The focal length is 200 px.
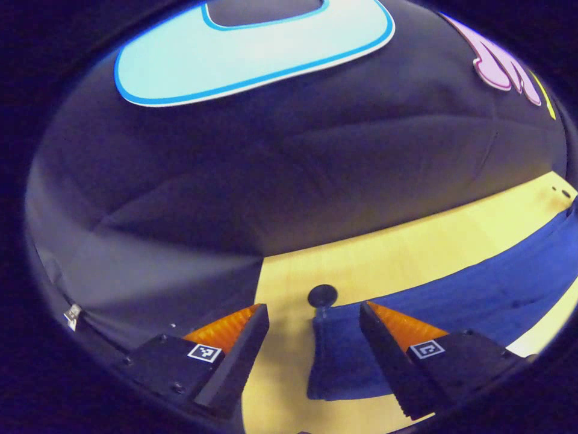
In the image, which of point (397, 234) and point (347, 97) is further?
point (397, 234)

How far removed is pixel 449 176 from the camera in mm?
214

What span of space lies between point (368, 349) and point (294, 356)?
115mm

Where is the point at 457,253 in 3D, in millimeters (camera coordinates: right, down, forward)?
(302, 74, 244)

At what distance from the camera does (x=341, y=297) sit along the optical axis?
289 mm

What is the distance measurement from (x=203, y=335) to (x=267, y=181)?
19.0 cm

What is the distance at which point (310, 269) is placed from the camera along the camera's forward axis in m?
0.361

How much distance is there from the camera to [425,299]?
0.213 m

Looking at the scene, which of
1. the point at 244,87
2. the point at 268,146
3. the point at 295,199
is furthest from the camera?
the point at 295,199

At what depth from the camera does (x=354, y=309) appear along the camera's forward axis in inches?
10.04

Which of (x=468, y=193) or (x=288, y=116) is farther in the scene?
(x=468, y=193)

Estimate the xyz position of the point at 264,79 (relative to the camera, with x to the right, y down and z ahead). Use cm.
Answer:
(-2.4, -12.3, 11.6)

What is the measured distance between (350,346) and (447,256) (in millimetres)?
242

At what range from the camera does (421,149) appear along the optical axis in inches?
7.16

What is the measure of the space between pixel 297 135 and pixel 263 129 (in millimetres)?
34

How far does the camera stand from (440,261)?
252 mm

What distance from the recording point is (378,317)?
0.106 metres

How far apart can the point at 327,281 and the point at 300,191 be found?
0.196 meters

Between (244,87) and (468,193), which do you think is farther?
(468,193)

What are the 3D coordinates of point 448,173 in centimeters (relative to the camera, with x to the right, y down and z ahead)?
(23.8, -7.8, 21.0)

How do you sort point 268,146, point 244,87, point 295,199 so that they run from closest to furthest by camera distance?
point 244,87 → point 268,146 → point 295,199

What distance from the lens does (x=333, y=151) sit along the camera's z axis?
0.629ft

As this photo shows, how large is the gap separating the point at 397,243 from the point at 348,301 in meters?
0.156
